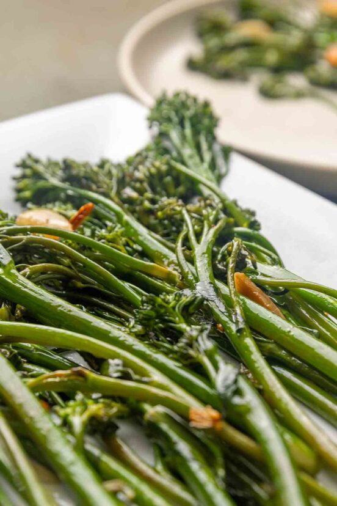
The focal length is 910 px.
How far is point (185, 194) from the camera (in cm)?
35.4
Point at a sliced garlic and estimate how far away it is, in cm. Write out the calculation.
Location: (43, 219)
Edge pixels: (18, 216), (70, 223)
Apparent size = sqrt((70 - 18)^2 + (223 - 216)^2) = 52 px
Actual size: about 1.9 cm
Depth = focal length * actual size / apparent size = 910 * 1.9 / 52 = 33.2 cm
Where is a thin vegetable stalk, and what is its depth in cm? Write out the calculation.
Location: (106, 388)
Edge pixels: (29, 379), (190, 406)
Apparent size = sqrt((190 - 29)^2 + (406 - 379)^2) = 163 px
Actual size: about 4.6 cm
Depth = focal length * actual size / apparent size = 910 * 4.6 / 163 = 25.7 cm
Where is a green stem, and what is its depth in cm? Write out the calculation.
Location: (121, 217)
Edge pixels: (41, 181), (174, 259)
Apparent size = sqrt((174 - 41)^2 + (259 - 181)^2) = 154 px
Actual size: about 5.4 cm
Depth = focal length * actual size / apparent size = 910 * 5.4 / 154 = 31.9 cm
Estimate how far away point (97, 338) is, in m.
0.27
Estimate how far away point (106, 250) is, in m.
0.30
